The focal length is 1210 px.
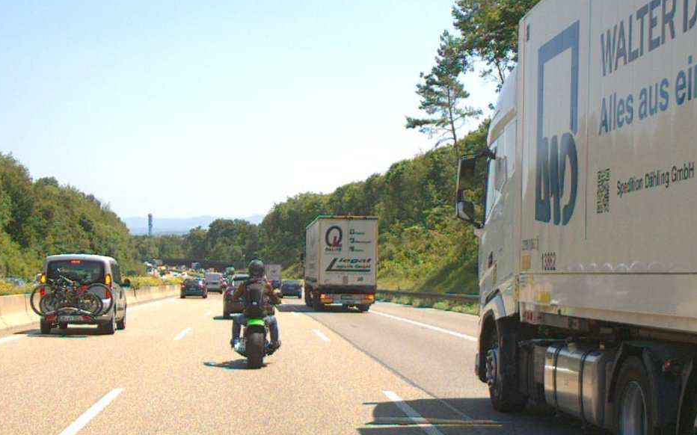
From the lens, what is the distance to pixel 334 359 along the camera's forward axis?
21.5 metres

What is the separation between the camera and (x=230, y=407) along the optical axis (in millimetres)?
13385

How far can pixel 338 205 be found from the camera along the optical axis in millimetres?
51970

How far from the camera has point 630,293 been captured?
8.89 m

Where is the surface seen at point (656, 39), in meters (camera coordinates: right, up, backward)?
(2.08, 1.15, -8.35)

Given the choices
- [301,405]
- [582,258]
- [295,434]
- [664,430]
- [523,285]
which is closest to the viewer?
[664,430]

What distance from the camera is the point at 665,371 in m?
8.31

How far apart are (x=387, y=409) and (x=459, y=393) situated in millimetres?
2261

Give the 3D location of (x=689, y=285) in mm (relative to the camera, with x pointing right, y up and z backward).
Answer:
(2139, -409, -7727)

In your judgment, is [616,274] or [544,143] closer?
[616,274]

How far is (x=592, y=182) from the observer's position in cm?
987

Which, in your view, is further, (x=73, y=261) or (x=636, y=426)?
(x=73, y=261)

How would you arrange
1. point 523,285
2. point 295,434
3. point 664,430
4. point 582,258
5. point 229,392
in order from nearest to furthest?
point 664,430 < point 582,258 < point 295,434 < point 523,285 < point 229,392

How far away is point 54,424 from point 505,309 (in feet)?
16.2

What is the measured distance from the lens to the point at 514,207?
1361 cm

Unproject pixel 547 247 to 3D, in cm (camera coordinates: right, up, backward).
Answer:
(184, -27, -1131)

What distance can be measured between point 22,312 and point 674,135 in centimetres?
2676

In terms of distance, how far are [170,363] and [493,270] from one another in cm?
725

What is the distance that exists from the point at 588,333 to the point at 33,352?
44.5 ft

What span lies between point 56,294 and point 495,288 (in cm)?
1532

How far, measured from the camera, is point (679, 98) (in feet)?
26.0

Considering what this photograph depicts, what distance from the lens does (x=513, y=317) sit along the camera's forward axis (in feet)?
41.6
